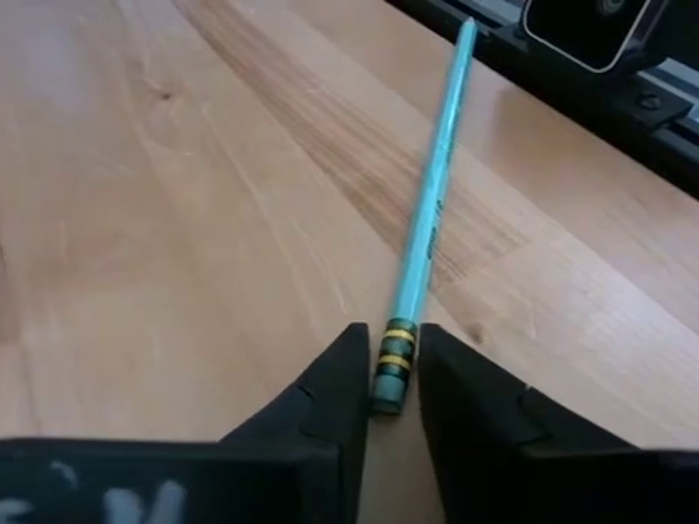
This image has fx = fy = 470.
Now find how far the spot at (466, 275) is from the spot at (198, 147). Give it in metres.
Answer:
Approx. 0.087 m.
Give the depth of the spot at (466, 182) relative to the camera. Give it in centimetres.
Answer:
Approx. 13.0 cm.
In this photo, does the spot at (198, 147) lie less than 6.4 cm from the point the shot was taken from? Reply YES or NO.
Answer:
NO.
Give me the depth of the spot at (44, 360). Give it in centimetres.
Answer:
Approx. 9.9 cm.
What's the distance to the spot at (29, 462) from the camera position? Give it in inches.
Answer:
Approx. 1.4 in.
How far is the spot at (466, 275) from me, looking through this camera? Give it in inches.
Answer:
Approx. 4.4 in.
